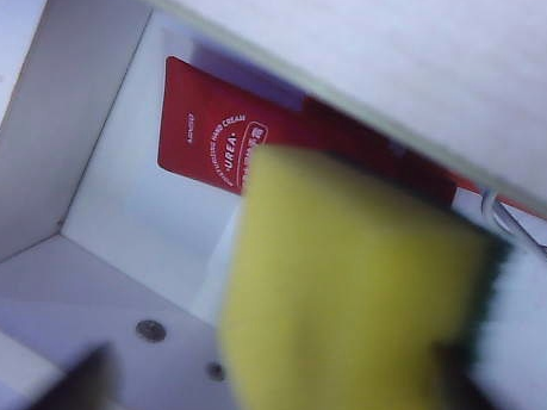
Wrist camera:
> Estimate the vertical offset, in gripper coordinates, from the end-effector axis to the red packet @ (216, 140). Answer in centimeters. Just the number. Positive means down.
2.9
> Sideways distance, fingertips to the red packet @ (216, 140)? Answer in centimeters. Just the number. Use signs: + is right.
-3.5
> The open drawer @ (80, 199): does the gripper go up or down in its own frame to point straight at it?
down
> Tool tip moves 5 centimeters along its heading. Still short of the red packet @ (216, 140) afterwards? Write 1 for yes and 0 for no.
1
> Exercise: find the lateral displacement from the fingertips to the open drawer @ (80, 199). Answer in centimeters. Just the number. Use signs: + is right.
-10.5
